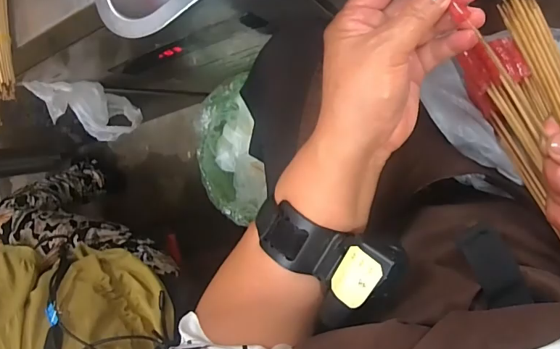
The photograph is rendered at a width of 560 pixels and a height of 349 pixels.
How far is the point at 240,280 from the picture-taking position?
0.299 m

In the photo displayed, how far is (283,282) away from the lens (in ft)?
0.955

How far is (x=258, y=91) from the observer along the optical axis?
558 millimetres

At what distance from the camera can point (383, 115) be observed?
9.81 inches

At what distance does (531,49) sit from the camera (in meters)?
0.228

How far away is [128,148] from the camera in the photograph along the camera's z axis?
123.7cm

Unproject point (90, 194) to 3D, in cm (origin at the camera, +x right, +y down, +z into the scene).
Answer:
(-51.9, 6.2, 113.0)

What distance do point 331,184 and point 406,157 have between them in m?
0.115

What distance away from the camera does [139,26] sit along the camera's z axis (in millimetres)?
234

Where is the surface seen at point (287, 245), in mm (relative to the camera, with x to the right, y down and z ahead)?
(4, 44, 277)

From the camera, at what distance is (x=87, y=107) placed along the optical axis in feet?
1.756

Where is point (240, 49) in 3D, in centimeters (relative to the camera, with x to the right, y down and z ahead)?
(-7.3, -20.6, 73.8)

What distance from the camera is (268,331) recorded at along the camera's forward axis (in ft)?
0.945
